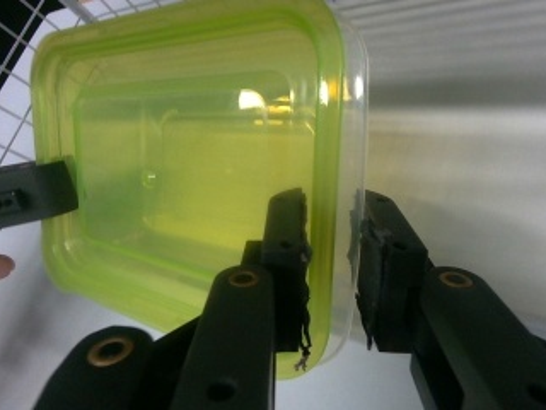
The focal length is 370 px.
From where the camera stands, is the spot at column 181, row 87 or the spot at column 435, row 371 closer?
spot at column 435, row 371

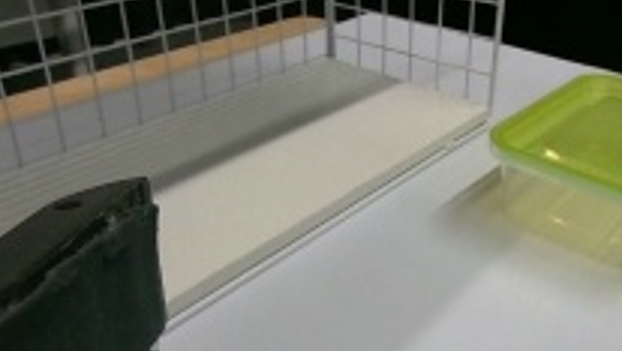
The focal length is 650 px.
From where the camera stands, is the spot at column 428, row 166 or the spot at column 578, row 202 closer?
spot at column 578, row 202

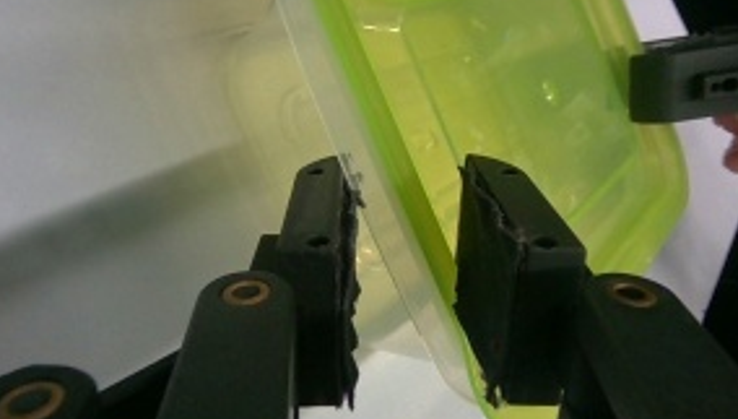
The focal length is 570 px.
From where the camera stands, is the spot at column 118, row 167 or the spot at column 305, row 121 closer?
spot at column 118, row 167

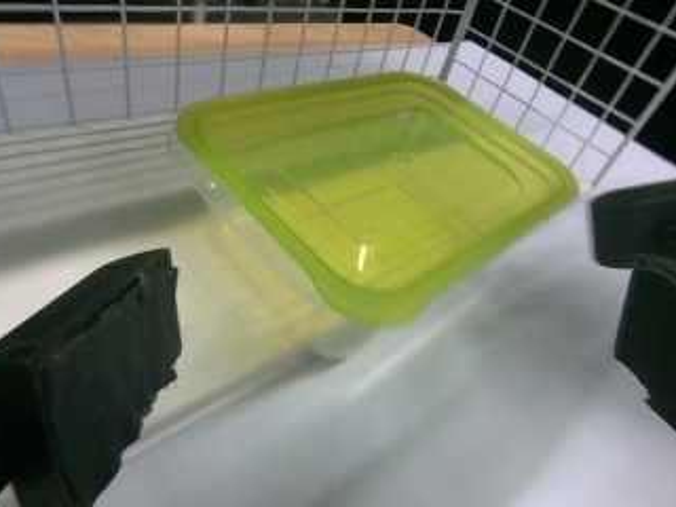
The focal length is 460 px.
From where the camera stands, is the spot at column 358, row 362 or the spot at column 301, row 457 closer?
spot at column 301, row 457

